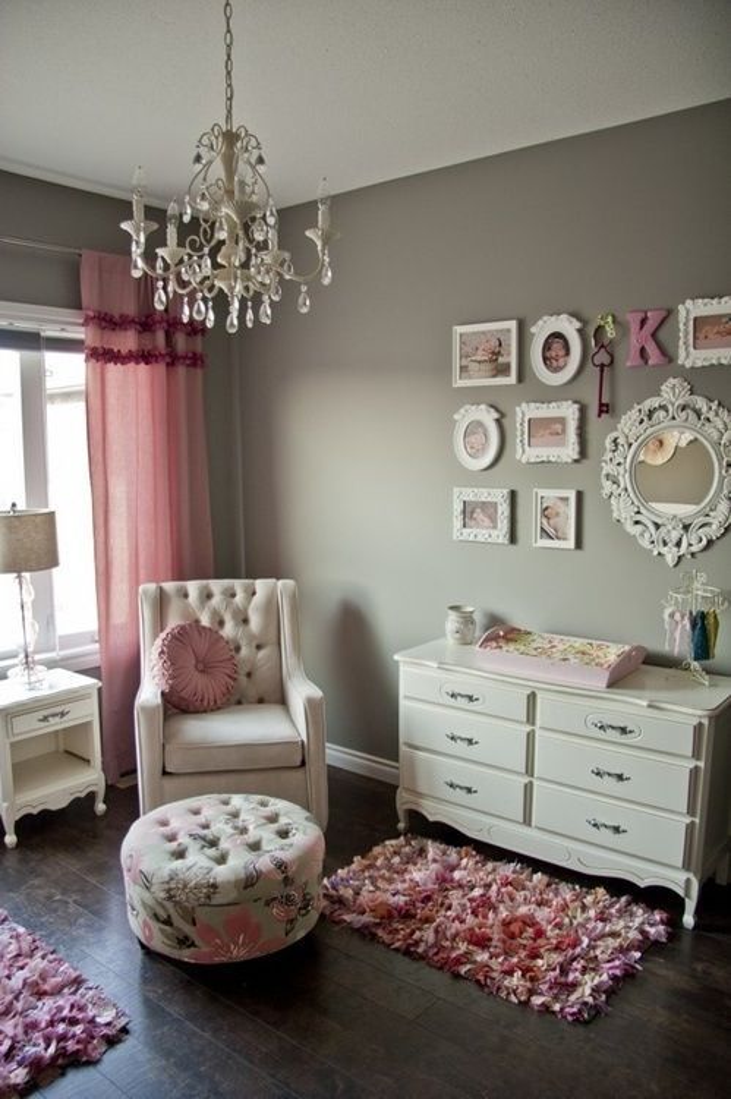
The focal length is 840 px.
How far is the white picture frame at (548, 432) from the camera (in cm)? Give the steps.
Edges: (515, 432), (581, 432)
Actual size: about 25.9 cm
Size in the image = 581 - 515 = 66 px
Distance from the camera = focal length * actual size / size in the image = 840 * 25.9 / 66 = 329.6 cm
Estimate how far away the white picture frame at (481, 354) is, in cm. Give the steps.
Edges: (485, 322), (485, 386)
Actual size: about 26.2 cm
Size in the image = 386 - 322 = 64 px
Distance from the camera = focal length * actual size / size in the image = 840 * 26.2 / 64 = 343.9 cm
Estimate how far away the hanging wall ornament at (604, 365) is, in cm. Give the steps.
Edges: (605, 313), (597, 417)
Actual size: about 39.1 cm
Size in the image = sqrt((605 - 597)^2 + (417 - 313)^2) = 104 px
Distance from the camera = focal length * actual size / size in the image = 840 * 39.1 / 104 = 315.8 cm
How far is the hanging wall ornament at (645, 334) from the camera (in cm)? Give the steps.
Edges: (649, 310), (649, 366)
Actual size: about 20.4 cm
Size in the image = 366 - 310 = 56 px
Distance from the camera = focal length * actual size / size in the image = 840 * 20.4 / 56 = 306.0 cm
